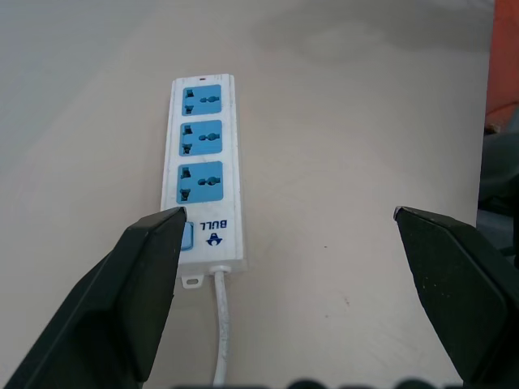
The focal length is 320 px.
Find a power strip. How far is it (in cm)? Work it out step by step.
Location: (200, 181)
Edges: (163, 184), (239, 179)
Size in pixels = sqrt((239 - 163)**2 + (184 - 179)**2) = 76 px
True size ~ 5.4 cm
Distance = focal length * true size / size in pixels = 320 * 5.4 / 76 = 22.7 cm
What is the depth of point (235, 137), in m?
0.247
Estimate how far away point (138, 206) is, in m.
0.260
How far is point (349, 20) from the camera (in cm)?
35.9
